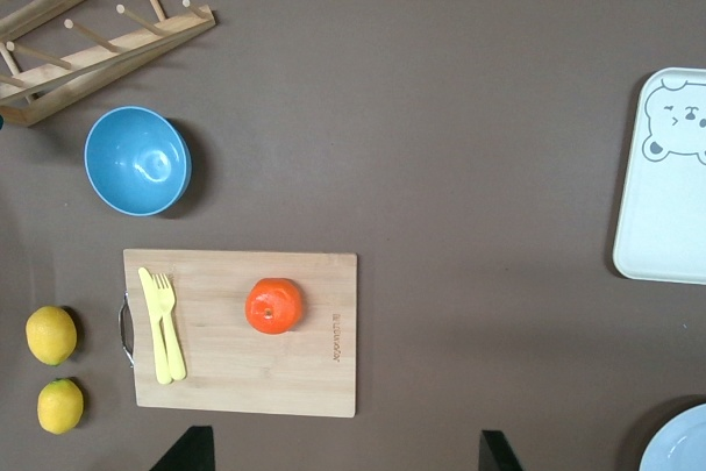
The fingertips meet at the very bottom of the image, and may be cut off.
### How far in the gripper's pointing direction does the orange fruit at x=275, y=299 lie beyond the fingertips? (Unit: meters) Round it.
The forward distance from the fingertips along the approach axis to the orange fruit at x=275, y=299 is 0.41 m.

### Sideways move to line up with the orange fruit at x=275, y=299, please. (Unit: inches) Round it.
Relative to the jaws, the side-to-side position of the orange fruit at x=275, y=299 is 5 in to the left.

